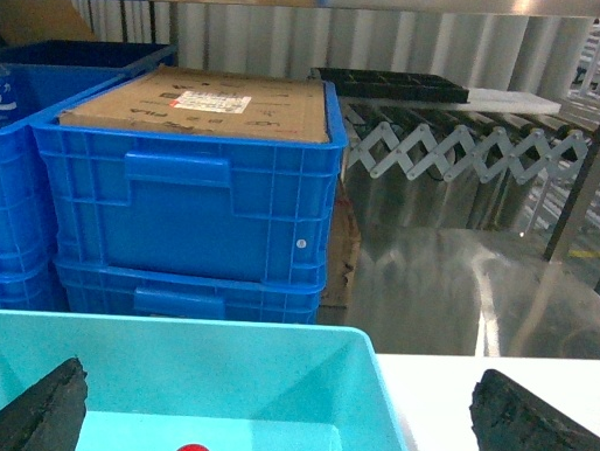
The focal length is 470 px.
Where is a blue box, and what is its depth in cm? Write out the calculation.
Location: (221, 208)
Opposite edges: (56, 215), (335, 184)
Span in pixels = √((335 - 56)² + (215 - 184)²) = 281 px
Physical span ≈ 30.3 cm
Depth = focal length × physical span / span in pixels = 470 × 30.3 / 281 = 50.7 cm
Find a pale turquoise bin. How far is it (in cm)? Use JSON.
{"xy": [288, 404], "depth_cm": 39.8}
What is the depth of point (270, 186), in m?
0.464
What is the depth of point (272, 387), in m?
0.391
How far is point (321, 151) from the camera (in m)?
0.443
